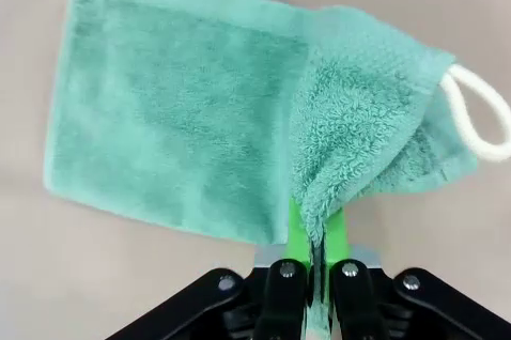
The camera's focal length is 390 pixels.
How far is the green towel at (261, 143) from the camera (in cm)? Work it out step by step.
True size: about 17.7 cm
Edges: (247, 241), (283, 4)
Size in pixels = sqrt((283 - 247)^2 + (241 - 4)^2) = 240 px
Distance = focal length * true size / size in pixels = 390 * 17.7 / 240 = 28.8 cm
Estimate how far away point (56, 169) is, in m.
0.262
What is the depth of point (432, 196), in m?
0.309
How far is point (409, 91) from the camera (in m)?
0.124
